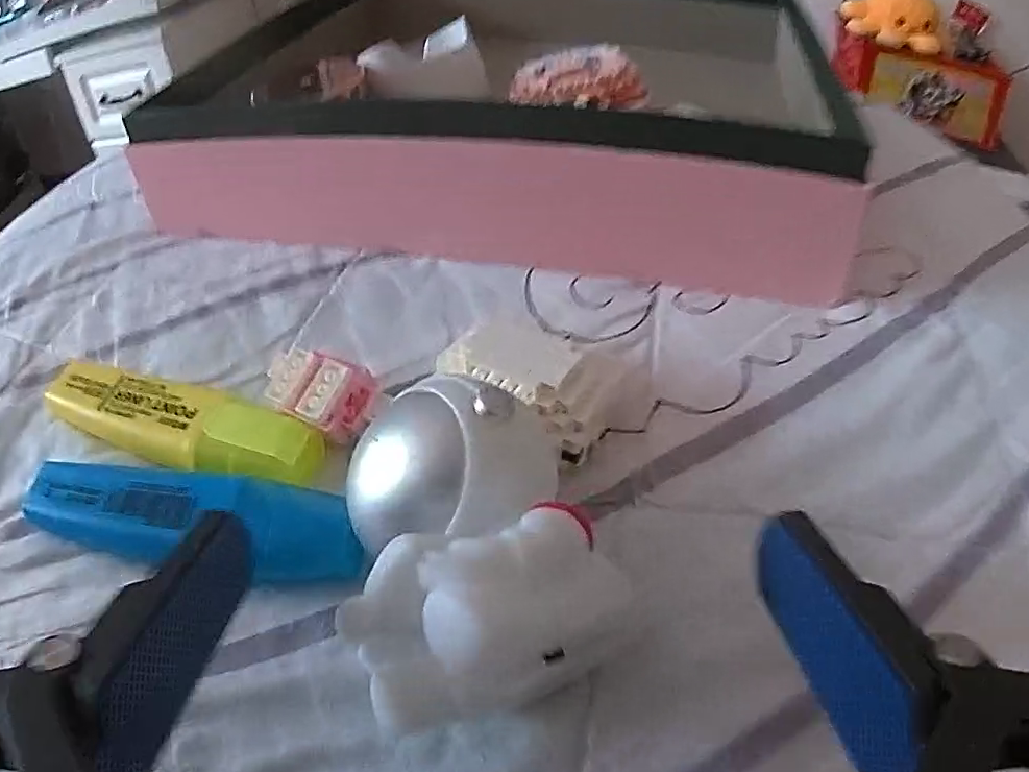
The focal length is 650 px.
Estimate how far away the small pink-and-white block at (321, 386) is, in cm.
16.5
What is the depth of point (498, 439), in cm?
11.6
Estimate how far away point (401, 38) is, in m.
0.395
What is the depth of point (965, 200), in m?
0.229
